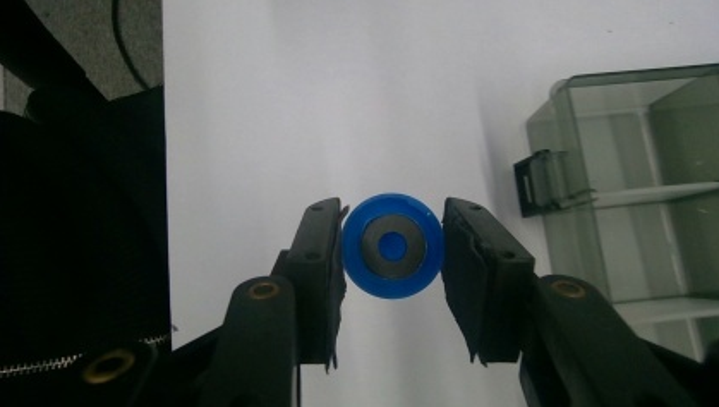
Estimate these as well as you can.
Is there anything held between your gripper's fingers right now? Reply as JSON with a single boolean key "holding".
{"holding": true}
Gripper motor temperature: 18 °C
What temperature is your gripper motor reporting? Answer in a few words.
18 °C
checking depth order, pixel (220, 54) or the blue disc at (392, 246) nearer the camera?
The blue disc at (392, 246).
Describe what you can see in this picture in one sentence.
Two dark gripper fingers are on either side of a round blue object with a dark grey ring and a blue centre, above a white surface with a clear, greyish divided container on the right and something black with a zip on the left.
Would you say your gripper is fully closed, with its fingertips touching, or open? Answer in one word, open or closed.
Open
